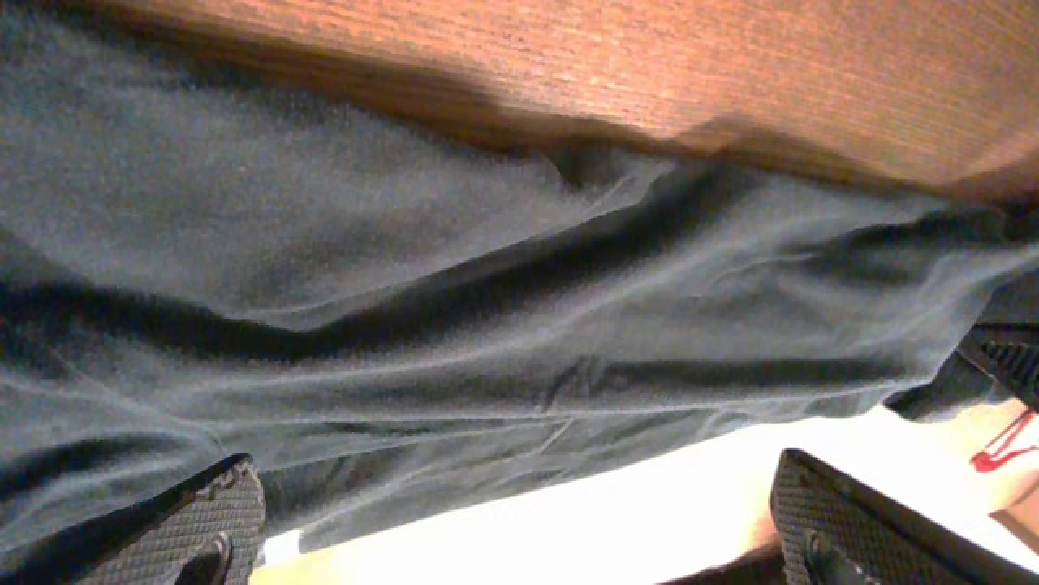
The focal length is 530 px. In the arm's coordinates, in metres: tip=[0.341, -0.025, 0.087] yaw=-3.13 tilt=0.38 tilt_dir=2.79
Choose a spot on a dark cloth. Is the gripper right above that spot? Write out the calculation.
Dark cloth: pixel (698, 290)
Going straight down, the gripper lands at: (419, 252)
Gap right in the image ≈ 0.124 m
Gap up in the image ≈ -0.048 m
Image right, in the arm's axes = (cos(yaw), sin(yaw)) = (cos(-3.13), sin(-3.13)) = (-1.000, -0.012)
Image up, in the arm's axes = (-sin(yaw), cos(yaw)) = (0.012, -1.000)
Move = gap right * image right + gap up * image up = 0.124 * (-1.000, -0.012) + (-0.048) * (0.012, -1.000) = (-0.125, 0.047) m
New position = tip + move = (0.341, -0.025) + (-0.125, 0.047) = (0.216, 0.022) m
Length of the move = sqrt((-0.125)^2 + 0.047^2) = 0.134 m
Lined up (within 0.02 m)? 0.134 >= 0.02, so no
